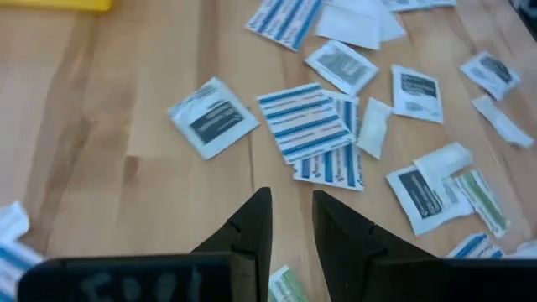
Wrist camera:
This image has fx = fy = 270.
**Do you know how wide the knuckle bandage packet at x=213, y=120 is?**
5.1 cm

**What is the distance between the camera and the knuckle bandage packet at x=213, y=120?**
20.4 cm

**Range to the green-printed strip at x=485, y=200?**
21.6 cm

